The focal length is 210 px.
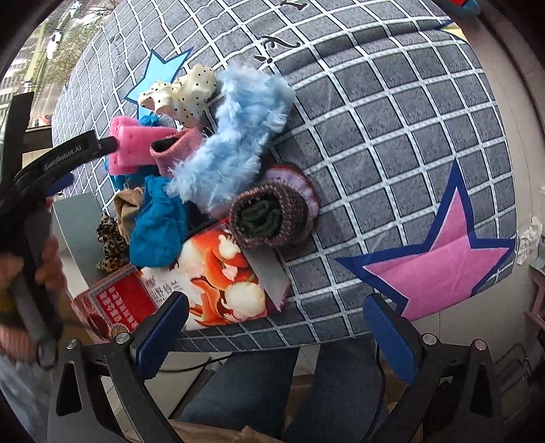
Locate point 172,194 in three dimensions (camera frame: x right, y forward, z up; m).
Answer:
(-0.084, 0.156, 0.031)

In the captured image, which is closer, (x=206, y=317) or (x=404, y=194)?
(x=404, y=194)

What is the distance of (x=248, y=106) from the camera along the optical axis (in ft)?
0.47

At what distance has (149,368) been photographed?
60 millimetres

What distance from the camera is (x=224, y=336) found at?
27.3 cm

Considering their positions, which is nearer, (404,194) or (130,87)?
(404,194)

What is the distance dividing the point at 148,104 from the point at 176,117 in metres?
0.03

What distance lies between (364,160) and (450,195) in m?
0.10

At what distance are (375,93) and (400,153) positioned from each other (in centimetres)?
6.1

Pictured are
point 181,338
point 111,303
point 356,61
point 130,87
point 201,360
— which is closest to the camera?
point 356,61

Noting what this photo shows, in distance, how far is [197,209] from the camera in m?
0.23

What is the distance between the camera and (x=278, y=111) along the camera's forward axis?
0.15m

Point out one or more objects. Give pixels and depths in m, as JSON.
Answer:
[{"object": "small leopard print scrap", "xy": [111, 245], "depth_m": 0.237}, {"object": "white dotted cloth", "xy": [184, 92], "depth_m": 0.143}, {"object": "pink foam sponge", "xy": [136, 147], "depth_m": 0.157}, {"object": "bright blue crinkly cloth", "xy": [158, 225], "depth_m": 0.159}]

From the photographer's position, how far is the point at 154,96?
0.435 ft

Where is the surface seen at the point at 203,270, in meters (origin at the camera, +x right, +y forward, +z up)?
(-0.062, 0.173, -0.033)

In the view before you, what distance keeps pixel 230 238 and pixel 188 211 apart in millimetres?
54

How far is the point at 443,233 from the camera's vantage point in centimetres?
16.3

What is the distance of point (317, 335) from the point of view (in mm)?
232
